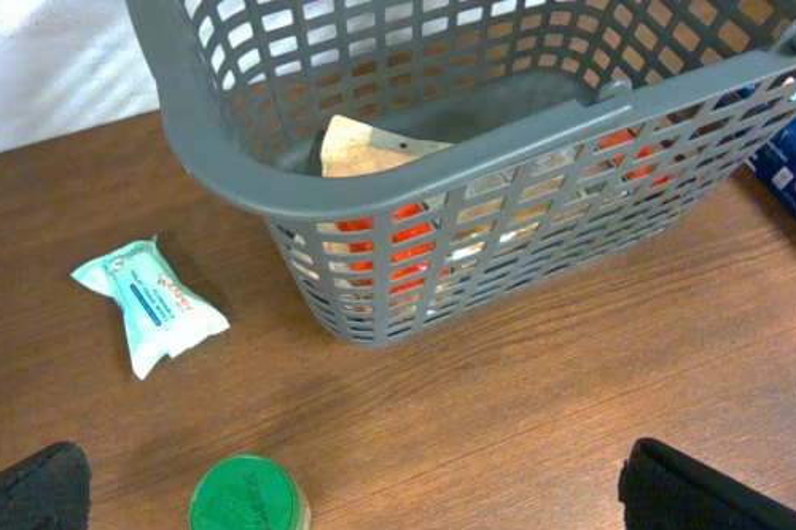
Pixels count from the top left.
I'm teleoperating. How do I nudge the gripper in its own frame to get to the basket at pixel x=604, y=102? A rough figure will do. 92 millimetres right, 48 millimetres up, 144 millimetres forward
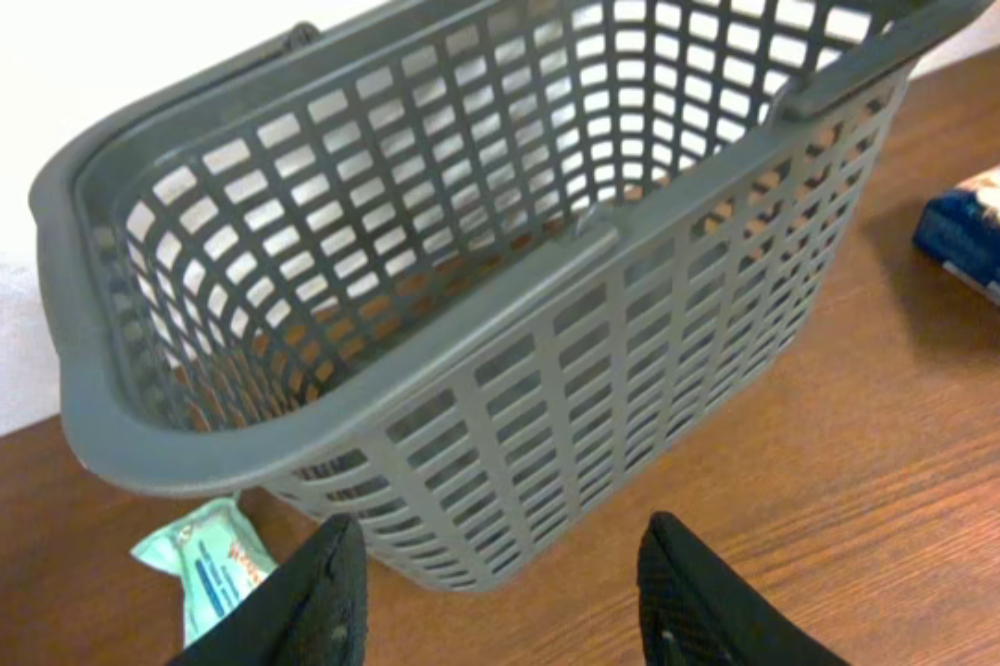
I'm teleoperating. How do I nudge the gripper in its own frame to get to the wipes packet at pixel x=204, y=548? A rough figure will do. 229 millimetres left, 253 millimetres down, 244 millimetres forward
